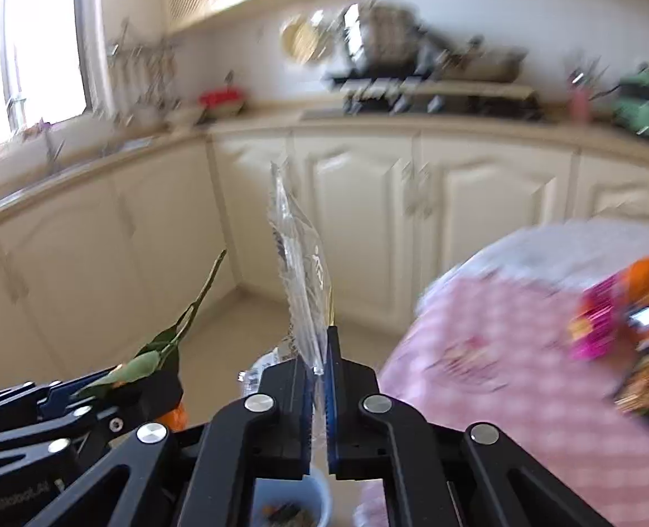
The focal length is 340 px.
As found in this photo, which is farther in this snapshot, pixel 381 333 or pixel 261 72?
pixel 261 72

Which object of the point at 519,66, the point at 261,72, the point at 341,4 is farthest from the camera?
the point at 261,72

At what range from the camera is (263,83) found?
164.2 cm

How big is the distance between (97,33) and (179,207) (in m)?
1.073

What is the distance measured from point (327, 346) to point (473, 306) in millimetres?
214

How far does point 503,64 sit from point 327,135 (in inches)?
22.50

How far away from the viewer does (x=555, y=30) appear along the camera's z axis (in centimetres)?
81.5

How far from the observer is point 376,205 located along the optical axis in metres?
0.974

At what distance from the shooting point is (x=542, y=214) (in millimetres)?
714

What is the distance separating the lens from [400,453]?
0.206 feet

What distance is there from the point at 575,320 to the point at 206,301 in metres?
1.369

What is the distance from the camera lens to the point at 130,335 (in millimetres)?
1097

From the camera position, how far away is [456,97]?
93.8 centimetres

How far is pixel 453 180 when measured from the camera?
810 millimetres

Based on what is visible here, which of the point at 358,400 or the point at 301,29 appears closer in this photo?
the point at 358,400

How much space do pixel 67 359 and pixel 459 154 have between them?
1326 millimetres

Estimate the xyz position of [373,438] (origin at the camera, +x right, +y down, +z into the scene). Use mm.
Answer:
(12, 41, 73)

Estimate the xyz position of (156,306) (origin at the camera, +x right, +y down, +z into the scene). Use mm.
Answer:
(-630, 166, 1181)

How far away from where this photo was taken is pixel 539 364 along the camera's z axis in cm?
20.8

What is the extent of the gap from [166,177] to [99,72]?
840mm

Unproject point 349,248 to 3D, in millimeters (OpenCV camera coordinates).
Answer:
(80, -48, 1105)

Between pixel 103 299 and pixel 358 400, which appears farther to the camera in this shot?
pixel 103 299

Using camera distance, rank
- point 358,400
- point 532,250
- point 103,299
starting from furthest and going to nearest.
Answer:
point 103,299, point 532,250, point 358,400
